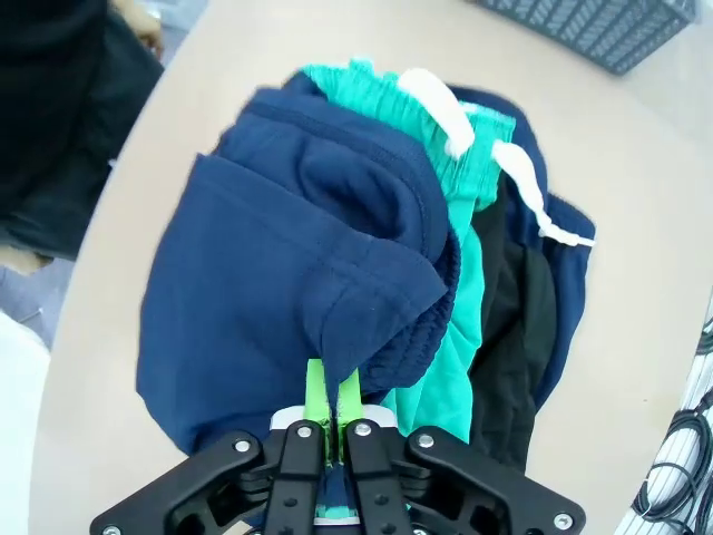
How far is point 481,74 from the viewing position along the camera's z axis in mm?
321

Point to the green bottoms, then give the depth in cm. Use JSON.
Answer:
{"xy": [459, 336], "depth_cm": 21.9}

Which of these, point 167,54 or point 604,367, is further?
point 167,54

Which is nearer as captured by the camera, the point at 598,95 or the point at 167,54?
the point at 598,95

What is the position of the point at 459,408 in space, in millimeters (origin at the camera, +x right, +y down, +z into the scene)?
(58, 77, 212)

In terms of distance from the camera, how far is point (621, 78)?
1.054 feet

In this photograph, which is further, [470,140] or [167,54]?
[167,54]

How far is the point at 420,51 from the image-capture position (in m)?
0.323

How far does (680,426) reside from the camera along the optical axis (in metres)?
0.422

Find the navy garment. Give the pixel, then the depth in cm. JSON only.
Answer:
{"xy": [291, 256], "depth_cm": 14.4}

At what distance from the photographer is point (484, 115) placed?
188 millimetres

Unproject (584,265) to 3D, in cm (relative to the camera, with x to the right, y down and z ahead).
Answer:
(18.2, -0.3, 28.8)

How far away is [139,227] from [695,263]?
1.761ft

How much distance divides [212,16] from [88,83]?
17.2 centimetres

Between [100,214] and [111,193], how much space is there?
2.2cm

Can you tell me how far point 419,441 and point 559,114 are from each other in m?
0.337

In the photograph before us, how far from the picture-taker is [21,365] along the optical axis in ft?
2.591

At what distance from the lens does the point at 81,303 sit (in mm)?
310

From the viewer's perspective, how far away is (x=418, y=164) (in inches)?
6.33
